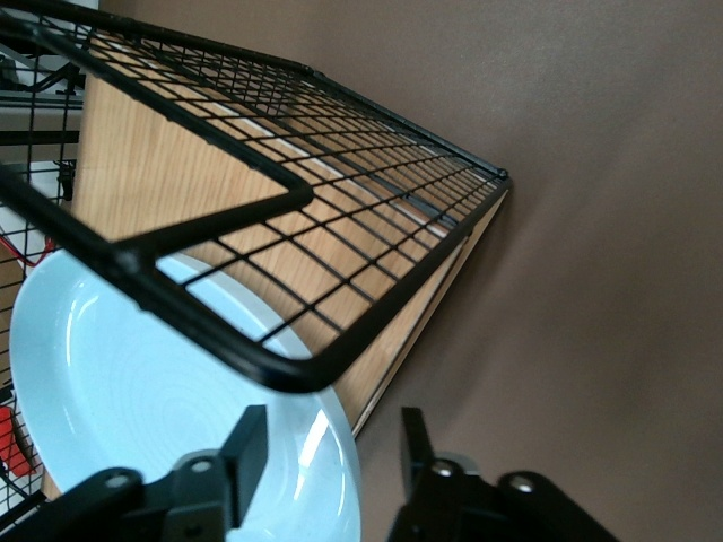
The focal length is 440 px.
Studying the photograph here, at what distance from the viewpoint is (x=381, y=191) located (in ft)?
0.445

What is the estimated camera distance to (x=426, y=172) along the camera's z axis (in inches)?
7.45

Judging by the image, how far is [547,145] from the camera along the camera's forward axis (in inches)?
10.15

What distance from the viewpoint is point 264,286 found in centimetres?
16.6

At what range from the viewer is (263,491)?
189 mm

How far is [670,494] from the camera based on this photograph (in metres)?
0.288

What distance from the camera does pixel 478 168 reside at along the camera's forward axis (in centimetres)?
26.8

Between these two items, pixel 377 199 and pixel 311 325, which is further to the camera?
pixel 311 325

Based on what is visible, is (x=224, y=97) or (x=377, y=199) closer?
(x=377, y=199)

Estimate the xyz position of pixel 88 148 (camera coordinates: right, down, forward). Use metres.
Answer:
(-0.111, -0.050, 0.175)

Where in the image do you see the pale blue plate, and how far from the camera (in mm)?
(137, 385), 203 mm

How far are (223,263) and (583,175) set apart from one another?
0.245 meters

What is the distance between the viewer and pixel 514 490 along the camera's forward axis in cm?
10.5

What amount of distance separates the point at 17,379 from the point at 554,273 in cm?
30.0

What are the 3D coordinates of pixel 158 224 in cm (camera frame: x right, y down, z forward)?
(-8.2, -1.9, 17.3)

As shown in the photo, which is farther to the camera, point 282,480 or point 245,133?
point 282,480

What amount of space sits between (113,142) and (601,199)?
25.2 centimetres

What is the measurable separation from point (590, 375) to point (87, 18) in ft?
1.055
